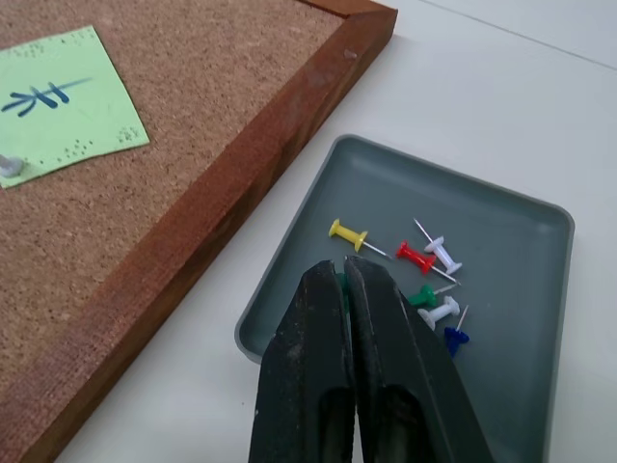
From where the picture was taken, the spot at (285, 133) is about 145mm away.
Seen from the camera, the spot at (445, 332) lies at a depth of 134mm.
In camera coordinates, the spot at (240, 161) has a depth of 138mm.
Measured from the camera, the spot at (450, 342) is 133mm away.
